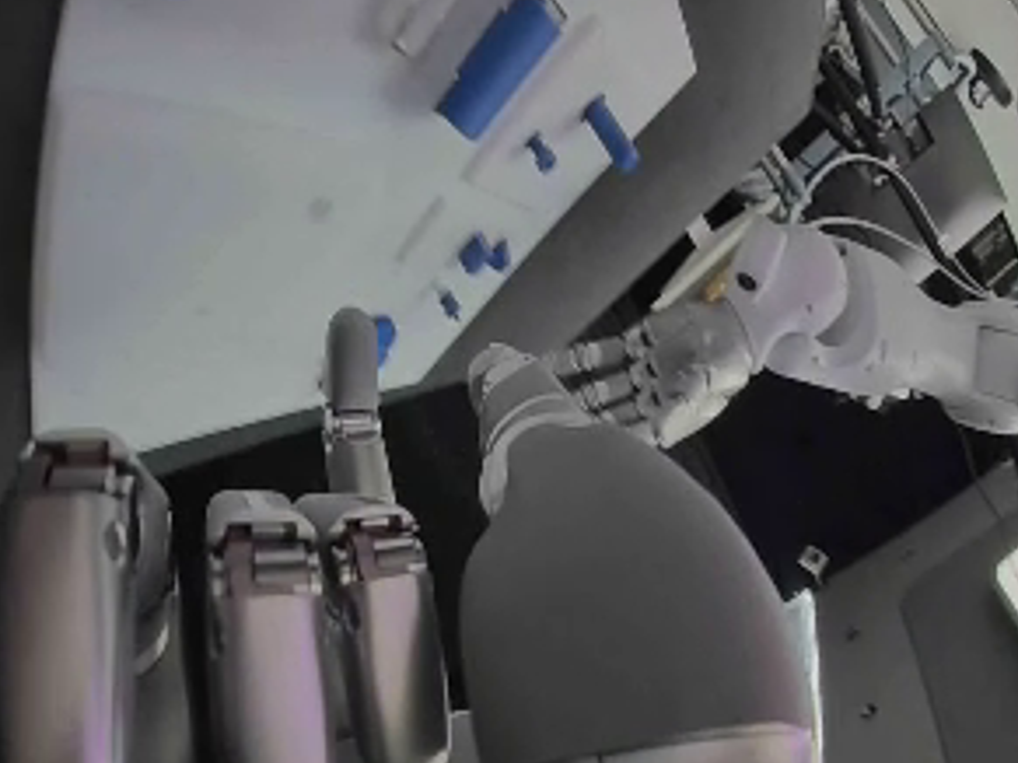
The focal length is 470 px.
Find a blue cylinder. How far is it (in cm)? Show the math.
Position in the image: (522, 29)
Edges: (453, 123), (546, 0)
Size in the image = √((546 − 453)² + (123 − 0)²) = 154 px
Physical size ≈ 6.0 cm
Depth = focal length × physical size / size in the image = 470 × 6.0 / 154 = 18.3 cm
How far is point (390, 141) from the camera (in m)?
0.219
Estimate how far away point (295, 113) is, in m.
0.173
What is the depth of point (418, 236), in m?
0.302
